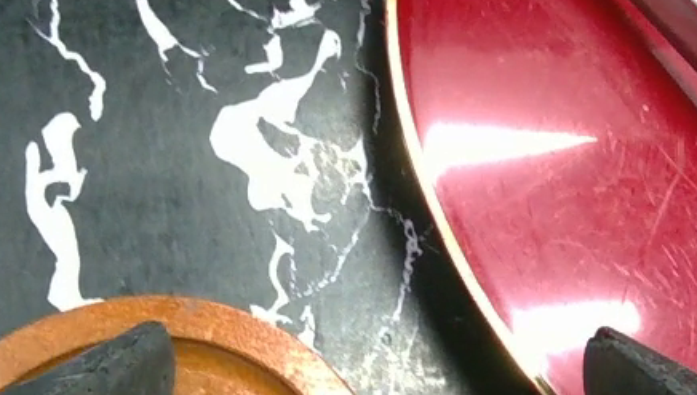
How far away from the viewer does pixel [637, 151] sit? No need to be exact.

19 centimeters

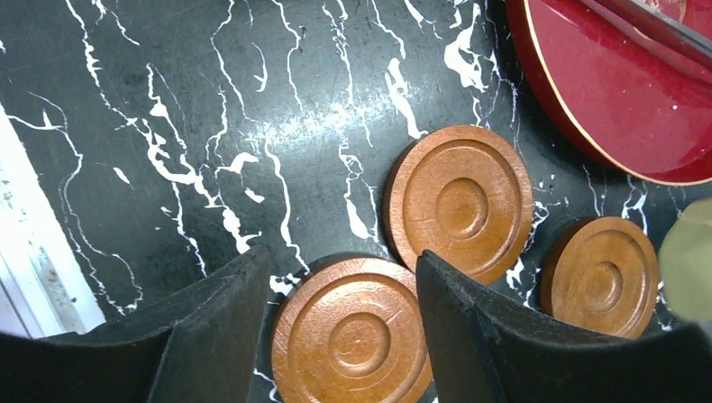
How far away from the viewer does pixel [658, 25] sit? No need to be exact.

29 centimeters

